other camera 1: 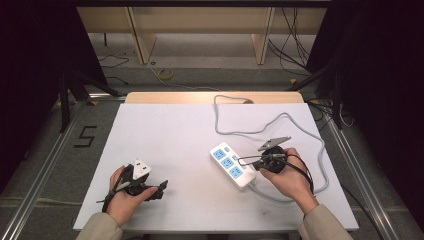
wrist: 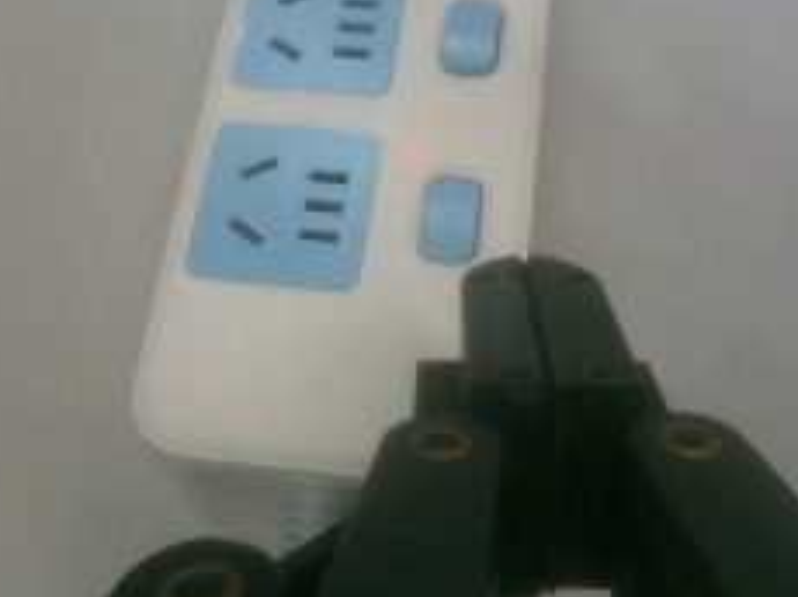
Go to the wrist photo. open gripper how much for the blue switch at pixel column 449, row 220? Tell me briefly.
Maybe 1.1 cm.

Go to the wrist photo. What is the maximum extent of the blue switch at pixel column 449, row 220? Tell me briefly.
Looks like 1.8 cm.

